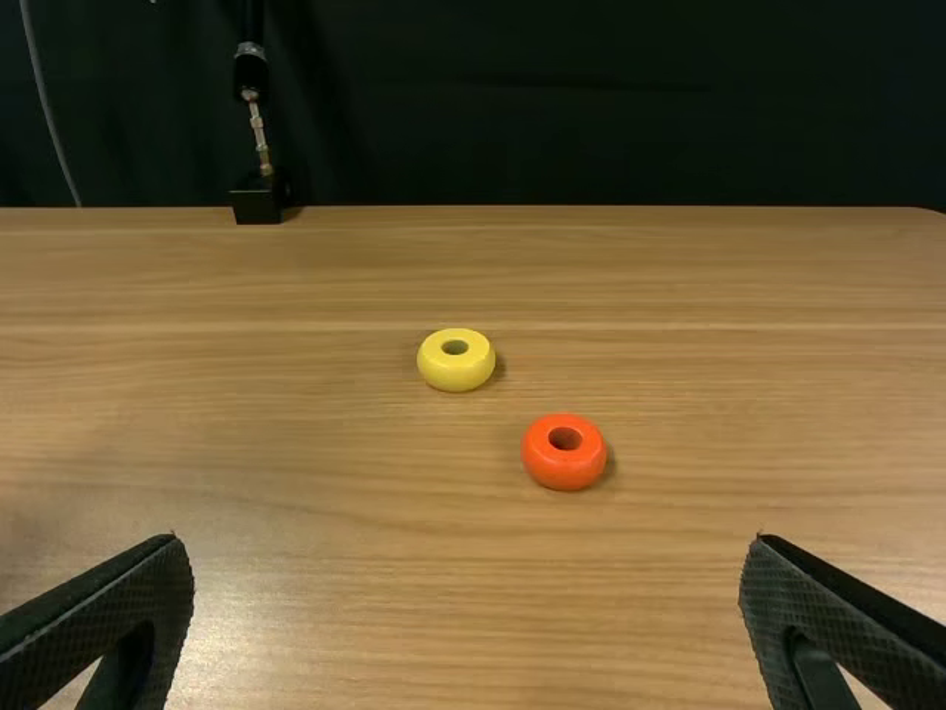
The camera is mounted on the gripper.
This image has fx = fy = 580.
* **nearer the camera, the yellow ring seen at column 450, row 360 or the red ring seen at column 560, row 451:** the red ring
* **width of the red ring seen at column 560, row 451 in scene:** 4.1 cm
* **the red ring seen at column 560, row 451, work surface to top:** 2.2 cm
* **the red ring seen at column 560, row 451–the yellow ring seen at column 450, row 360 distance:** 9.7 cm
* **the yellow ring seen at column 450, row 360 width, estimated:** 4.7 cm
